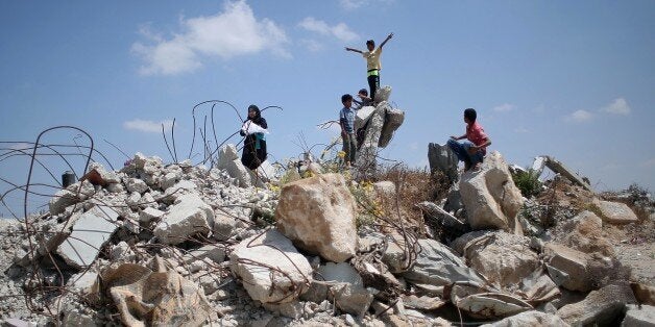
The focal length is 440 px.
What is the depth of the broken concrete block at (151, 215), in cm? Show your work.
Edges: (139, 219), (164, 212)
True size ≈ 27.7 cm
Apparent size = √((164 - 139)² + (219 - 212)²) = 26 px
Distance from the camera = focal length · true size / apparent size = 440 · 27.7 / 26 = 468.8 cm
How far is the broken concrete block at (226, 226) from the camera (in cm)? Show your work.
Edges: (219, 210), (219, 239)
True size ≈ 30.9 cm
Apparent size = 239 - 210 = 29 px
Distance from the camera = focal length · true size / apparent size = 440 · 30.9 / 29 = 468.8 cm
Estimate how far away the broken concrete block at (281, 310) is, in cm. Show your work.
Edges: (264, 308), (303, 304)
True size ≈ 33.0 cm
Apparent size = √((303 - 264)² + (308 - 304)²) = 39 px
Distance from the camera = focal length · true size / apparent size = 440 · 33.0 / 39 = 372.3 cm
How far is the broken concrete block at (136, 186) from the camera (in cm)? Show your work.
Edges: (124, 184), (148, 187)
True size ≈ 29.1 cm
Apparent size = √((148 - 124)² + (187 - 184)²) = 24 px
Distance from the camera = focal length · true size / apparent size = 440 · 29.1 / 24 = 533.5 cm
